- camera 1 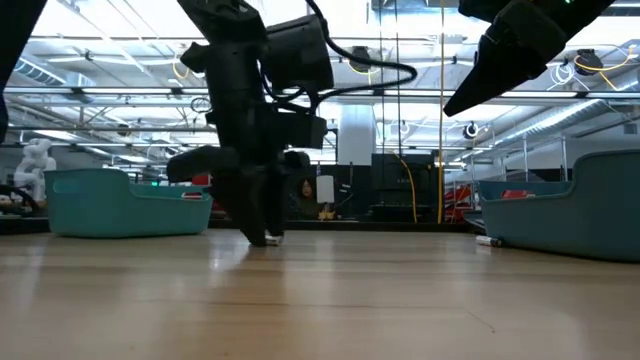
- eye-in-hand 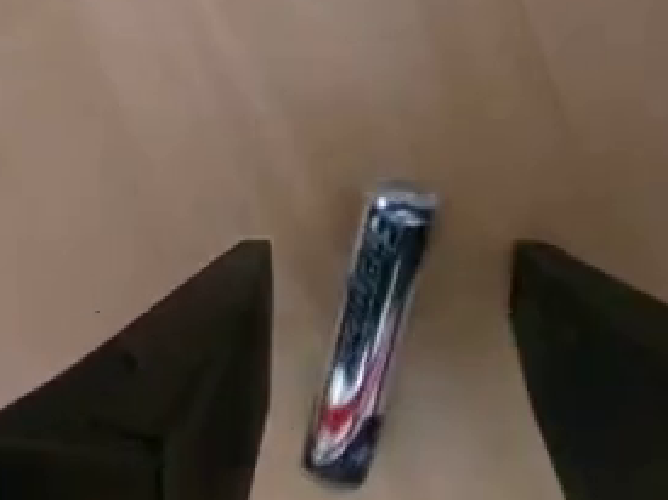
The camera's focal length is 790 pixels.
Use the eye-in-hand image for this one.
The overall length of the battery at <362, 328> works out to 44 mm.
